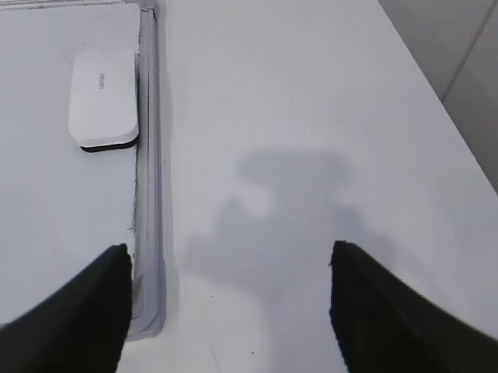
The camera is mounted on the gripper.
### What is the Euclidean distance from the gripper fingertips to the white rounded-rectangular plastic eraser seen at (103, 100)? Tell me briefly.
Roughly 323 mm.

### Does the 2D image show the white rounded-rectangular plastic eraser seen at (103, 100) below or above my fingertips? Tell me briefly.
In the 2D image, the white rounded-rectangular plastic eraser seen at (103, 100) is above the fingertips.

